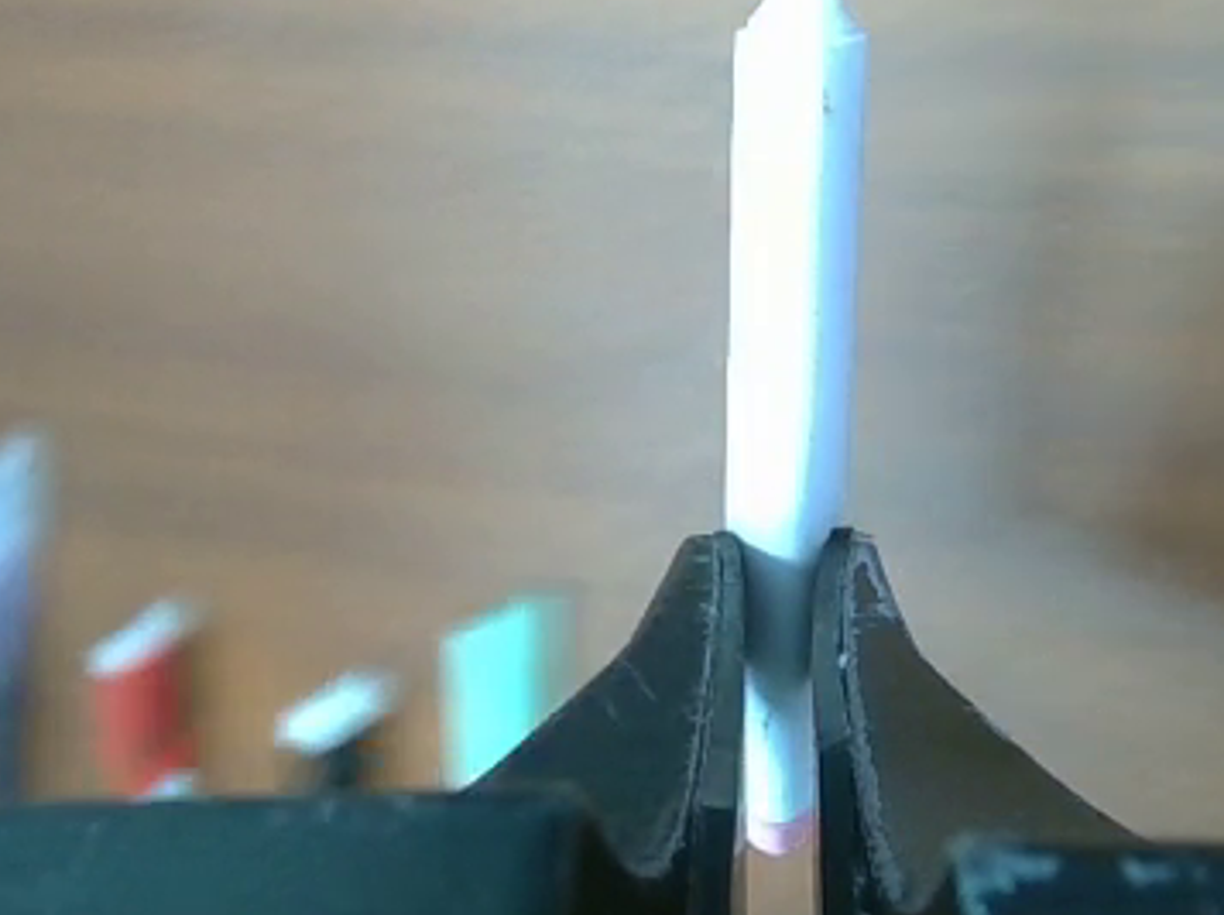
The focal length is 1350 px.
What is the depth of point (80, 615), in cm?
32.1
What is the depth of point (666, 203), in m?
0.244
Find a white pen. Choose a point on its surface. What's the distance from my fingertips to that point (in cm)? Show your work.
Where the fingertips would meet: pixel (782, 567), depth ≈ 14.9 cm
White pen: pixel (804, 49), depth ≈ 12.3 cm
Ahead = object depth − fingertip depth = 12.3 − 14.9 = -2.6 cm
Right of the fingertips ≈ 0.2 cm
Down from the fingertips ≈ -5.0 cm
Total distance = √(ahead² + right² + down²) = √((-2.6)² + 0.2² + (-5.0)²) = 5.6 cm
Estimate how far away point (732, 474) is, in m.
0.140
